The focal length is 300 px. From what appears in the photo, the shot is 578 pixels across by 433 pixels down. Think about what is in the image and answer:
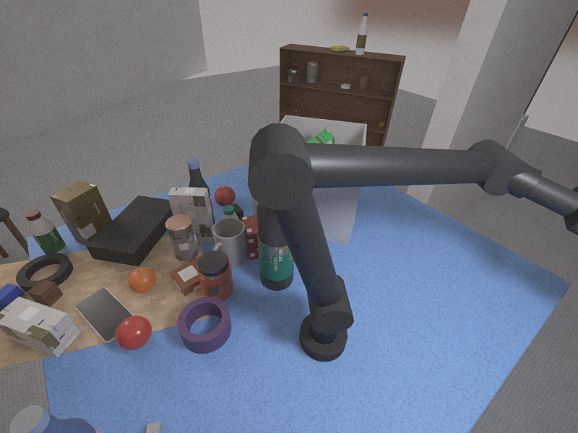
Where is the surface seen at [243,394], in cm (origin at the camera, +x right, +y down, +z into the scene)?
(-8.7, 33.9, 56.4)

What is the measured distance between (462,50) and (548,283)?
940 millimetres

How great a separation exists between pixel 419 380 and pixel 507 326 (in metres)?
0.277

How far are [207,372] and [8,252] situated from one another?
1960mm

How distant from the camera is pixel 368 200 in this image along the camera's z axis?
1072 millimetres

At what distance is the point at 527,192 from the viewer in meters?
0.540

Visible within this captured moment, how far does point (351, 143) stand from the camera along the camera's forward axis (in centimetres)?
110.6

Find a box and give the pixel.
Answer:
(194, 208)

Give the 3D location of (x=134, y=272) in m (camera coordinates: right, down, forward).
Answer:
(-0.373, 0.135, 0.713)

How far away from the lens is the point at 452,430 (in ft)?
1.731

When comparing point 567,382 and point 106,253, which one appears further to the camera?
point 567,382

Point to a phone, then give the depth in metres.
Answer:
[103,313], 0.680 metres

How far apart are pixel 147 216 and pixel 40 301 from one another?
322 mm

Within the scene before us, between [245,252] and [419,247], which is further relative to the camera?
[419,247]

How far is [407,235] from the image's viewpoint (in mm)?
928

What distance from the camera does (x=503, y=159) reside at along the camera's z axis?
52.7 cm

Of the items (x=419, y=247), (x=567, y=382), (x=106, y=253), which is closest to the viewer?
(x=106, y=253)

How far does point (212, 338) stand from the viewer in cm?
59.8

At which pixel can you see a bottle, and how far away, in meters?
(45,233), 0.771 meters

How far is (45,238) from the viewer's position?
777mm
